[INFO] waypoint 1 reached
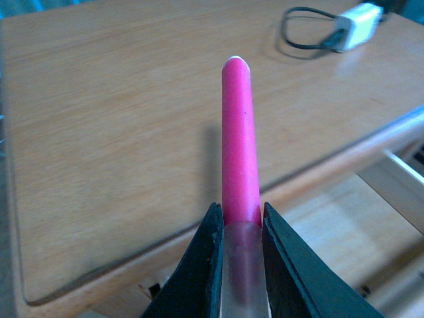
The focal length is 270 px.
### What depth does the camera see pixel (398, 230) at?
14.4 inches

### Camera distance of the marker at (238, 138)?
4.9 inches

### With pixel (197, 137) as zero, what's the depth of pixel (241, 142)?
-3.8 inches

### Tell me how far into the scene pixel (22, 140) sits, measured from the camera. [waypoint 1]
8.8 inches

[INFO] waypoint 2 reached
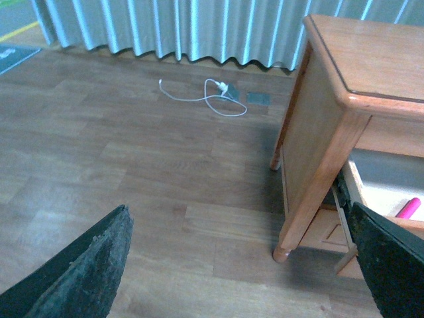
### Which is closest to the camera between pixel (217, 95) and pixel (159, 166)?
pixel (159, 166)

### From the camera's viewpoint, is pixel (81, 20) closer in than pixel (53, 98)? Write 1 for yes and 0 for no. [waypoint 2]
0

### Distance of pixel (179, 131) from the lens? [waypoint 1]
8.8 inches

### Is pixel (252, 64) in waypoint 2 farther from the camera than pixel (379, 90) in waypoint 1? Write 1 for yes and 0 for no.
1

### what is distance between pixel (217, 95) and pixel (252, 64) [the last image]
23.8 inches

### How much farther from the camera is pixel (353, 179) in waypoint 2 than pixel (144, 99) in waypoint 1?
6.8 inches

